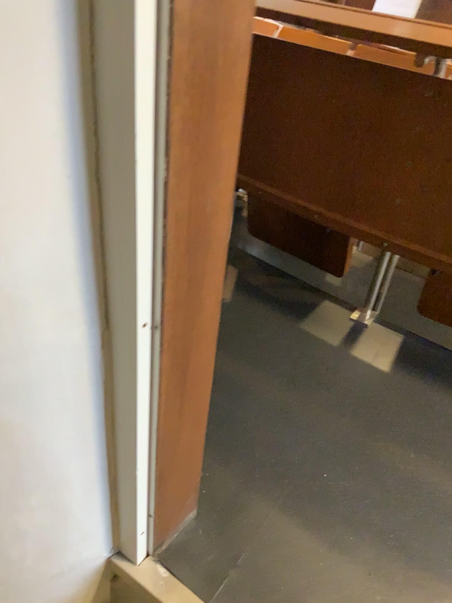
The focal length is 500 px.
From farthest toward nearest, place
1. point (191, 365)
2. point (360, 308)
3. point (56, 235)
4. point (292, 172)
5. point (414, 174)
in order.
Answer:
point (360, 308) → point (292, 172) → point (414, 174) → point (191, 365) → point (56, 235)

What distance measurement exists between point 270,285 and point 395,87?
2.31ft

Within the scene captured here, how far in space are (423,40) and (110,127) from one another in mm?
797

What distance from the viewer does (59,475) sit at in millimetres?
698

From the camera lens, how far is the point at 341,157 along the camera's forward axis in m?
1.32

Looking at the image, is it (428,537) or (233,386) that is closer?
(428,537)

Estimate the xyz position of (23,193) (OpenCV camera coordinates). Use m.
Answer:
(-0.18, -0.09, 0.45)

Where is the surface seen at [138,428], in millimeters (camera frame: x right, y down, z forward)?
(-116, 180, 677)

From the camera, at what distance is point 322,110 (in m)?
1.30

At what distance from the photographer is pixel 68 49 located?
41 centimetres

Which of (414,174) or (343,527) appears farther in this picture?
(414,174)

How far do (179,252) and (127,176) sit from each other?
0.33 feet

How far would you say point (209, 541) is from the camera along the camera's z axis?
0.90m

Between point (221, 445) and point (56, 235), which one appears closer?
point (56, 235)

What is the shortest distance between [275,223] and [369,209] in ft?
1.40

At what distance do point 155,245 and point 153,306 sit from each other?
8 centimetres

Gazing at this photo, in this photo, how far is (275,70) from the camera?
1336mm

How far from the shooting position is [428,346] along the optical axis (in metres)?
1.48

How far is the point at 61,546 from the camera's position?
0.80 metres

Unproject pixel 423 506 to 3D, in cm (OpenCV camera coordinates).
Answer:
(40, 42, 101)

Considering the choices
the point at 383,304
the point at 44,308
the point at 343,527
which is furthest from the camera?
the point at 383,304

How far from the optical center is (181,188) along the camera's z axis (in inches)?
19.3

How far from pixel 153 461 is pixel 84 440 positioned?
0.35 ft
